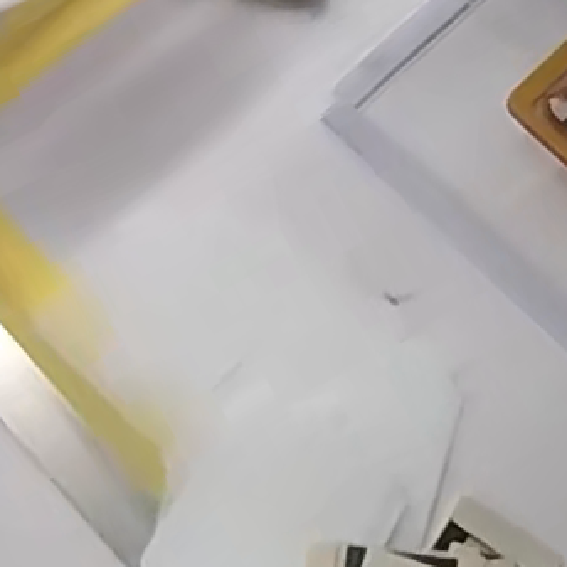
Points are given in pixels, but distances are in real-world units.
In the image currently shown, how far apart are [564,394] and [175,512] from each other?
124 mm

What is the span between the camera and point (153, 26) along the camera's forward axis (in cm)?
33.5

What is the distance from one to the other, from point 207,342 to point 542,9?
0.164 meters

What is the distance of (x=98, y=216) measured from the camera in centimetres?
32.0

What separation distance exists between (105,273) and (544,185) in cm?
14.6

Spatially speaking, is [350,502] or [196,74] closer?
[350,502]

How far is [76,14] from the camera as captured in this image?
1.118 feet

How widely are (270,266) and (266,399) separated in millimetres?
42

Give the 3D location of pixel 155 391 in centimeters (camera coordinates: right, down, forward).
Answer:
(-3.9, 3.2, 30.8)

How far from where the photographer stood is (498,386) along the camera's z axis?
0.310 metres

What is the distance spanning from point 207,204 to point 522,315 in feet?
0.350

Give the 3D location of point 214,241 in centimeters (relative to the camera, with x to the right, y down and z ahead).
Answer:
(-2.2, -1.4, 31.7)

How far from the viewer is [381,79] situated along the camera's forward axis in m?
0.334

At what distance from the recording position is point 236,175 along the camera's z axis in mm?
321

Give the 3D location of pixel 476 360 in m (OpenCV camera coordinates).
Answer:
(0.061, 0.024, 0.312)

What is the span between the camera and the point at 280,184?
32.2 centimetres

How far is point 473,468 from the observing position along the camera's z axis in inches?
11.90

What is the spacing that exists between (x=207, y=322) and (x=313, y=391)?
0.128ft

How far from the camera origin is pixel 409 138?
330 millimetres
